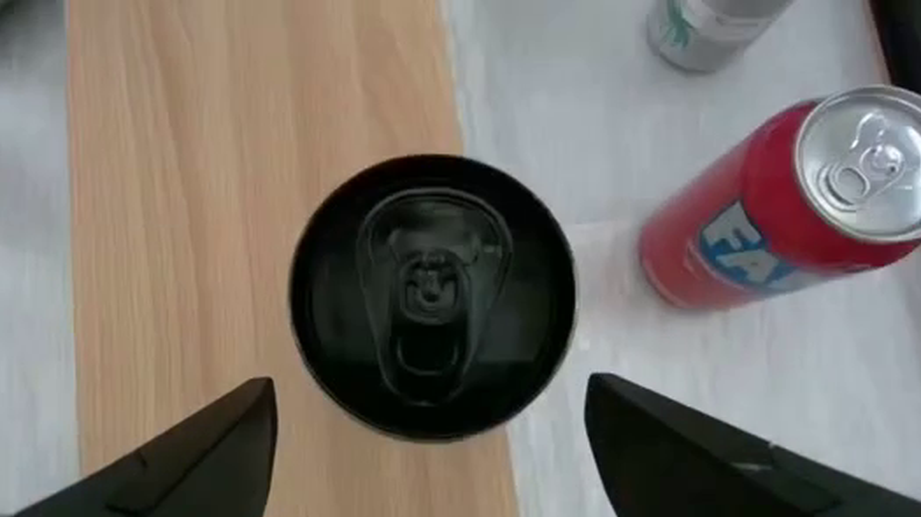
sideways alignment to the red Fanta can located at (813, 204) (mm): right by 133
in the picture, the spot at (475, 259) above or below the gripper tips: above
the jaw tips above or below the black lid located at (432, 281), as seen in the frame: below
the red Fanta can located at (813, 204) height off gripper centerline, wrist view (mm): up by 24
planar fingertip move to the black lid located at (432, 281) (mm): left by 1, then up by 23
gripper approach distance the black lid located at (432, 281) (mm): 8
